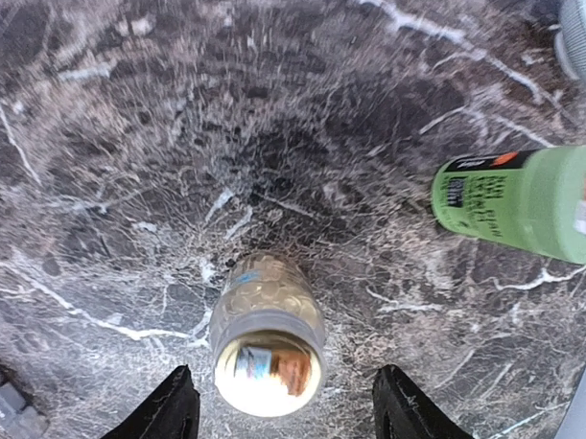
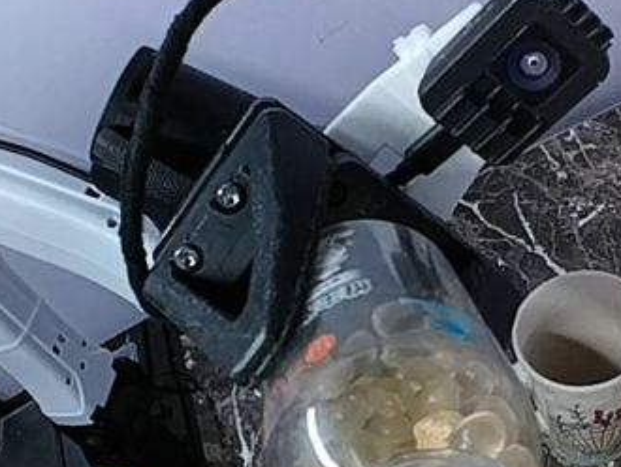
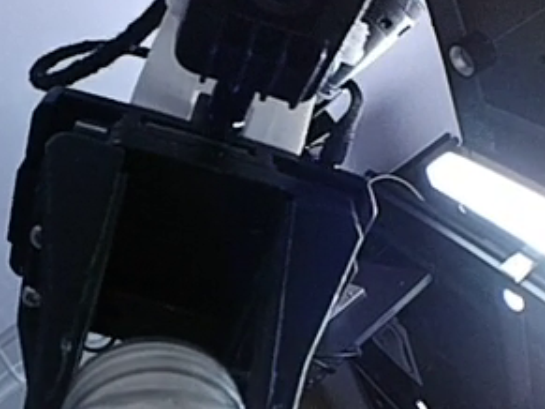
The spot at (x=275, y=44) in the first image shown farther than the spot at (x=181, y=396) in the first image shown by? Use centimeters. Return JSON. {"estimate_cm": 10.1}
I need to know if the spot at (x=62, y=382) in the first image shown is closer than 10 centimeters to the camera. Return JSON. {"estimate": false}
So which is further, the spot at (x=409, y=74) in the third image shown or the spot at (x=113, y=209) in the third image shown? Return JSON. {"estimate": "spot at (x=409, y=74) in the third image shown"}
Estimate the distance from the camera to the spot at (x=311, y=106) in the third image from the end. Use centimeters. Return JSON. {"estimate_cm": 18.8}
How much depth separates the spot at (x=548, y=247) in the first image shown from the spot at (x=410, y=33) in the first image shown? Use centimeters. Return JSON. {"estimate_cm": 8.1}
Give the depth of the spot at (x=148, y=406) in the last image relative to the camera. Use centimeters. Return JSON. {"estimate_cm": 10.0}
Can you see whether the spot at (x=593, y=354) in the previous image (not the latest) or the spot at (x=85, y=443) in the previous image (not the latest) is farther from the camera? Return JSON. {"estimate": "spot at (x=85, y=443) in the previous image (not the latest)"}
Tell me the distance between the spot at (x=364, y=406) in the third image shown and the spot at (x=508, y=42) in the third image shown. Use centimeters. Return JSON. {"estimate_cm": 436.5}
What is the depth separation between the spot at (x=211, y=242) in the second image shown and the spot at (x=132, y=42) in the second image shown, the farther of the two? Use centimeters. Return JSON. {"estimate_cm": 40.5}
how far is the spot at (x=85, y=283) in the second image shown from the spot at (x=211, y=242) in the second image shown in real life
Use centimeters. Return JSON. {"estimate_cm": 60.9}
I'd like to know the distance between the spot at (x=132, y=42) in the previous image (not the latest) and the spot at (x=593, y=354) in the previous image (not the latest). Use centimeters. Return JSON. {"estimate_cm": 48.2}
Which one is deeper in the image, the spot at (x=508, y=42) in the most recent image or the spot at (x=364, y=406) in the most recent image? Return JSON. {"estimate": "spot at (x=364, y=406) in the most recent image"}
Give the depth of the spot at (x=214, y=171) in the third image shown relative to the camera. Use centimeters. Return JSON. {"estimate_cm": 16.8}
